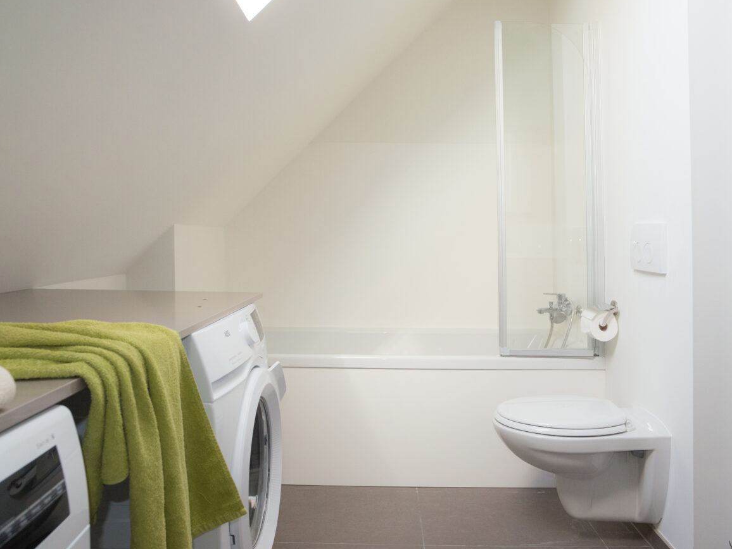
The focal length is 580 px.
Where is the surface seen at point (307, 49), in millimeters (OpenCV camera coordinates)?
(-220, -848, 2168)

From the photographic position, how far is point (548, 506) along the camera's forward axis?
2351mm

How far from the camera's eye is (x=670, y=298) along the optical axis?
1.86 meters

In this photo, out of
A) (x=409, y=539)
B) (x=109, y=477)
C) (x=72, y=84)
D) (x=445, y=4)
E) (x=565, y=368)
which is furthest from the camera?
(x=445, y=4)

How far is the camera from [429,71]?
3428 mm

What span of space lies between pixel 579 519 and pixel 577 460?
16.6 inches

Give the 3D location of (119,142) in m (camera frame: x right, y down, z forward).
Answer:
(-0.66, -0.35, 1.55)

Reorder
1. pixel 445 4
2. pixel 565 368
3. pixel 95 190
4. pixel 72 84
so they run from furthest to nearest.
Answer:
pixel 445 4 > pixel 565 368 > pixel 95 190 > pixel 72 84

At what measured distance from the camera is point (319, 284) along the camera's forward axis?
3508mm

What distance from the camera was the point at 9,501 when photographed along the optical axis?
623 millimetres

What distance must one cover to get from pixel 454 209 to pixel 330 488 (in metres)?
1.73

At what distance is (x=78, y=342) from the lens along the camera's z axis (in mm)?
882

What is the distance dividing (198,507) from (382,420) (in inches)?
57.2

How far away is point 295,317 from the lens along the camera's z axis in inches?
138

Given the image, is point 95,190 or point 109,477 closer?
point 109,477

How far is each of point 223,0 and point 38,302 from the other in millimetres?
922

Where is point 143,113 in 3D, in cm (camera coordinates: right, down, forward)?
(-59, -43, 153)

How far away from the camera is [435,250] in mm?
3457

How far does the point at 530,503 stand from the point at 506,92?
1.71 meters

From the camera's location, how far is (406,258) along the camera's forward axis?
11.4 feet

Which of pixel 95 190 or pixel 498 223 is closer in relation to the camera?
pixel 95 190

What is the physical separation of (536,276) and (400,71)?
1623mm

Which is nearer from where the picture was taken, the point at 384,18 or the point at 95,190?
the point at 95,190
